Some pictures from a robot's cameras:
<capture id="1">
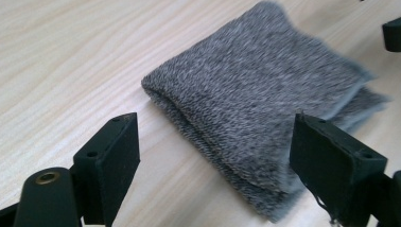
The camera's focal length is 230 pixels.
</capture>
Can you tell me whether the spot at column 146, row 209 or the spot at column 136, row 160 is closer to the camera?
It looks like the spot at column 136, row 160 is nearer.
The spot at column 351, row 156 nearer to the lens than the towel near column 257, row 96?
yep
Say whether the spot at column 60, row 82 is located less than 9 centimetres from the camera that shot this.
nope
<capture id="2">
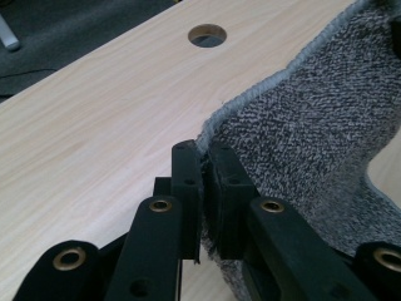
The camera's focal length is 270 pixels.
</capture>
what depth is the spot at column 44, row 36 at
Estimated at 134.9 centimetres.
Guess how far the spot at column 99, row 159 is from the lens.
25.2 centimetres from the camera.
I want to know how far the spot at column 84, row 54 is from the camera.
It's roughly 127.5 centimetres from the lens.
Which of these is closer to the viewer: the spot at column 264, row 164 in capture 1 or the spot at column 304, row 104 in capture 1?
Pretty sure it's the spot at column 264, row 164 in capture 1.
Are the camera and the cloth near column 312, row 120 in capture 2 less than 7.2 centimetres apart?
nope
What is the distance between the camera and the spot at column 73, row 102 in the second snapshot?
Around 29.1 centimetres.
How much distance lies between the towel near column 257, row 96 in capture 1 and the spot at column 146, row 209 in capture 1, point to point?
Around 11.1 centimetres.
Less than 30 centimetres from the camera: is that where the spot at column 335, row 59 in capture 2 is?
yep
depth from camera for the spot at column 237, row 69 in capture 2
It's about 32.0 centimetres away.
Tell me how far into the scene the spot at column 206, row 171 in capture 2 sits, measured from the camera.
Somewhere near 9.9 centimetres.
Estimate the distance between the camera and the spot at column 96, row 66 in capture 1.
Around 19.8 centimetres.
